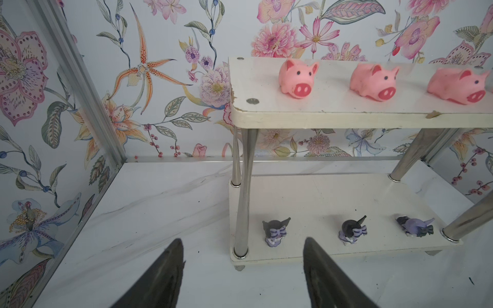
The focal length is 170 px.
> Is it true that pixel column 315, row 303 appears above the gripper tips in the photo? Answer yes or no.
no
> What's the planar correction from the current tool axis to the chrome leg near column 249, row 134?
0.7 cm right, 2.6 cm up
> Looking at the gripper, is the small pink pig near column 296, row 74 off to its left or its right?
right
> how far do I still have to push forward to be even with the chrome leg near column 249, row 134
9.3 cm
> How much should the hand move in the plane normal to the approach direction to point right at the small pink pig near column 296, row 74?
5.0 cm right, 7.5 cm up
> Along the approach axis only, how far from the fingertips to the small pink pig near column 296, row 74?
10.7 cm
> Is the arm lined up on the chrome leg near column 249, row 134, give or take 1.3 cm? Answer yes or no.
no
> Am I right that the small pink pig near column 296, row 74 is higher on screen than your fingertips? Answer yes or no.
yes
